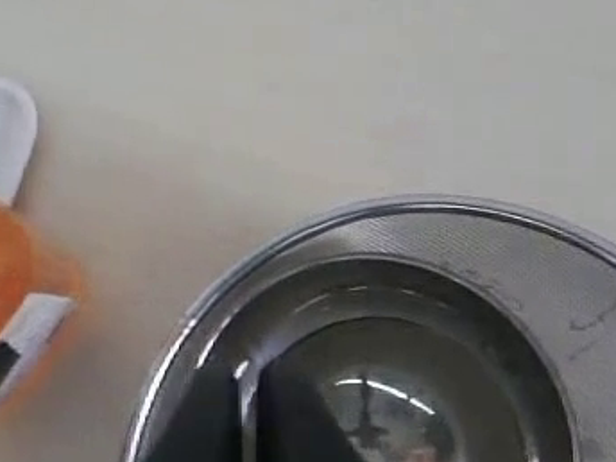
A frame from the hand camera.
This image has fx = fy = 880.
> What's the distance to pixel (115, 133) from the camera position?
~44.5 centimeters.
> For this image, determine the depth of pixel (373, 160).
~41.6 centimeters.
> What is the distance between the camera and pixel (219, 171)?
~42.7 centimeters.
